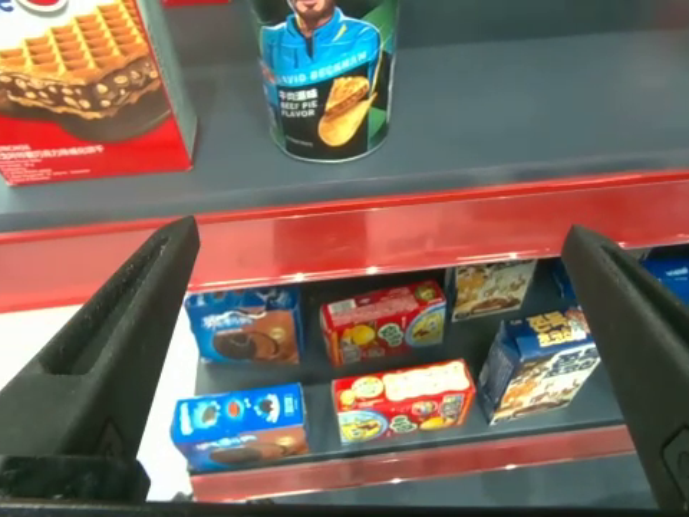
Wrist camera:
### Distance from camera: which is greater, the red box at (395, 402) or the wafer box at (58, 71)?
the red box

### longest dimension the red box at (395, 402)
around 14.0 centimetres

